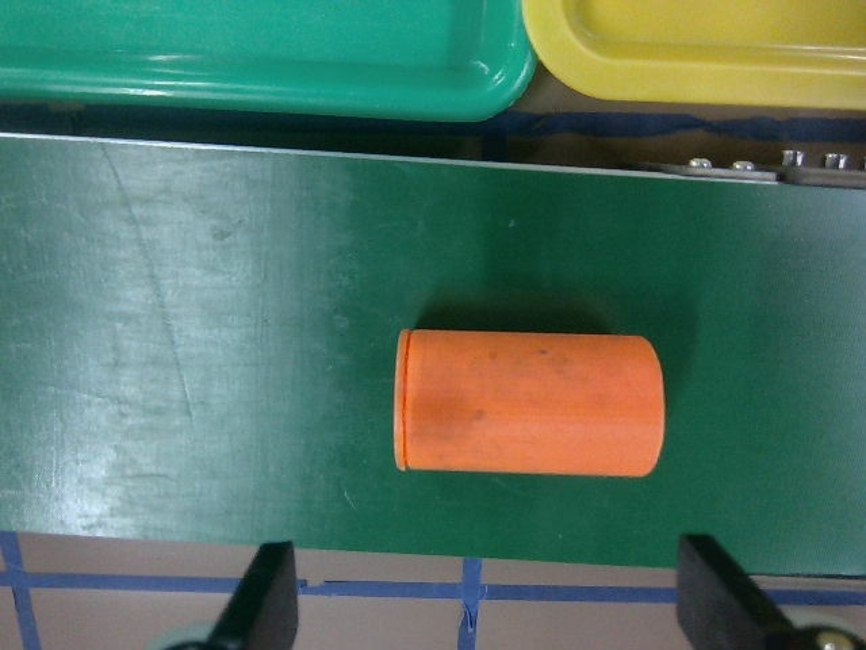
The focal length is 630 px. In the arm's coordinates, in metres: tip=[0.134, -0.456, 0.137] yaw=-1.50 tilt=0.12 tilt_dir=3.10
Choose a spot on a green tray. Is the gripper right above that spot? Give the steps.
Green tray: at (407, 60)
Going straight down, the gripper lands at: (474, 473)
Offset right in the picture: about -0.022 m
Offset up in the picture: about 0.140 m
Picture right, in the arm's axes = (cos(yaw), sin(yaw)) = (cos(-1.50), sin(-1.50)) = (0.071, -0.997)
Picture up, in the arm's axes = (-sin(yaw), cos(yaw)) = (0.997, 0.071)
Move = offset right * picture right + offset up * picture up = -0.022 * (0.071, -0.997) + 0.140 * (0.997, 0.071) = (0.138, 0.032) m
New position = tip + move = (0.134, -0.456) + (0.138, 0.032) = (0.272, -0.424) m
Distance to move = sqrt(0.138^2 + 0.032^2) = 0.142 m
Lined up (within 0.02 m)? 0.142 >= 0.02, so no
